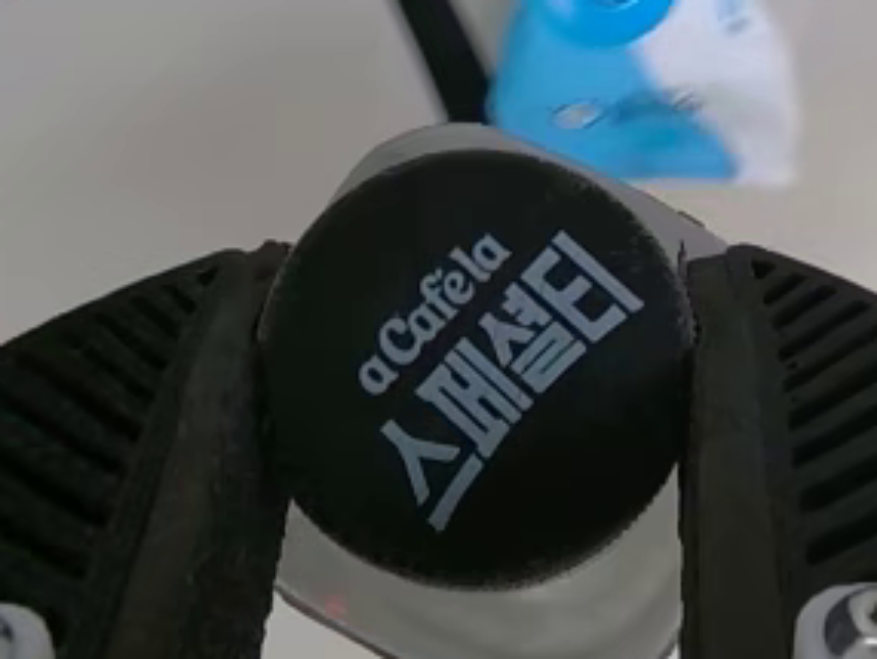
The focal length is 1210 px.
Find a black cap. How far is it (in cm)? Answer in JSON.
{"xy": [479, 338], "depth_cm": 10.1}
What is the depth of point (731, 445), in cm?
8.9
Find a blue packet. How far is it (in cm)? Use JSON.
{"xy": [642, 72], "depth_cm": 32.2}
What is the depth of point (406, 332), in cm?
10.1
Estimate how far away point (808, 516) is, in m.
0.081
